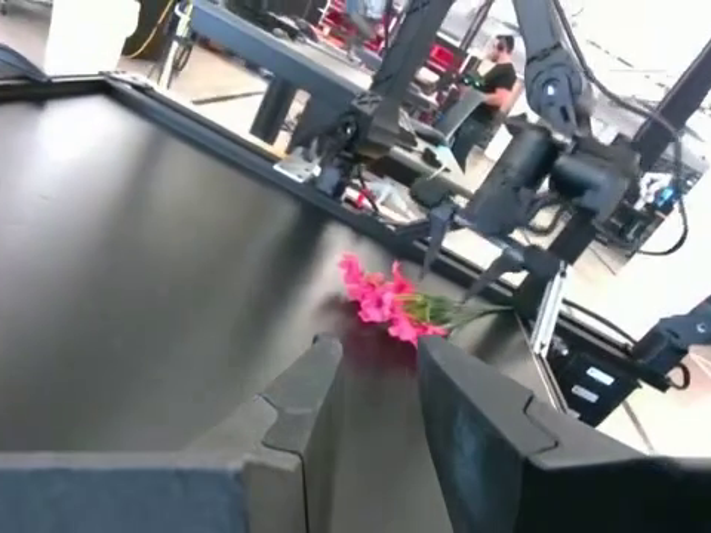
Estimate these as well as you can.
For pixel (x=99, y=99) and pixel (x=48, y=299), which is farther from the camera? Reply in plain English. From the camera's viewpoint, the farther of pixel (x=99, y=99) and pixel (x=48, y=299) is pixel (x=99, y=99).
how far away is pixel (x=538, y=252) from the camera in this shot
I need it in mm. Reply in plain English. The picture puts pixel (x=538, y=252) at a depth of 536 mm.
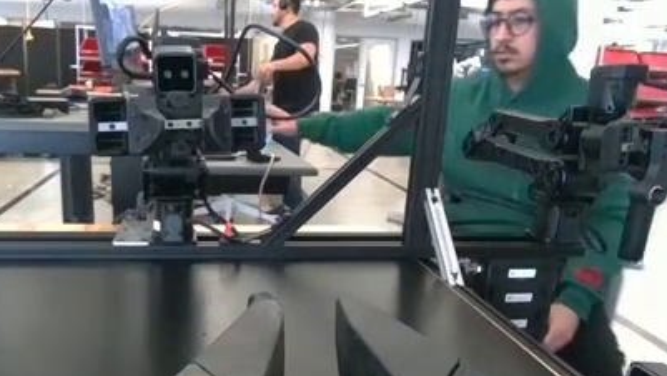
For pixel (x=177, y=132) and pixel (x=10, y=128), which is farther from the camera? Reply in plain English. From the camera's viewpoint, the farther of pixel (x=177, y=132) and pixel (x=10, y=128) is pixel (x=10, y=128).
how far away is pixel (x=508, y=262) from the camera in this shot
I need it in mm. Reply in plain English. The picture puts pixel (x=508, y=262) at a depth of 870 mm.
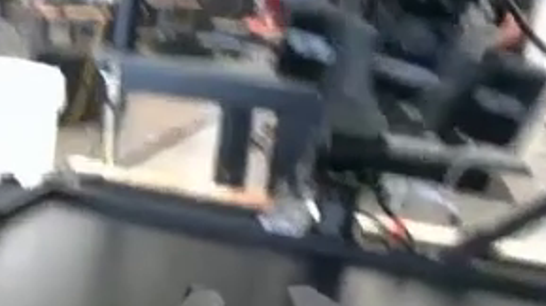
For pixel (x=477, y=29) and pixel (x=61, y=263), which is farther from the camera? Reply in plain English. From the camera's viewpoint, the farther of pixel (x=477, y=29) and pixel (x=61, y=263) is pixel (x=61, y=263).
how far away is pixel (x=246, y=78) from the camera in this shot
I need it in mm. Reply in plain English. The picture puts pixel (x=246, y=78) at a depth of 1065 mm.
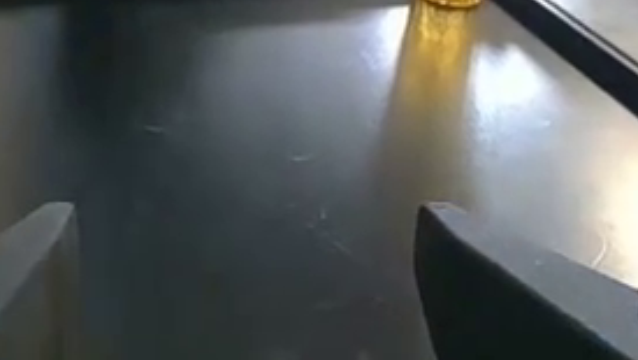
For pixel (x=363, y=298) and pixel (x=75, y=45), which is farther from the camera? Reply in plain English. From the camera's viewpoint, the farther of pixel (x=363, y=298) and pixel (x=75, y=45) is pixel (x=75, y=45).
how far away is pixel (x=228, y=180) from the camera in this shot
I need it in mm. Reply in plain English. The picture puts pixel (x=228, y=180) at a depth of 434 mm.
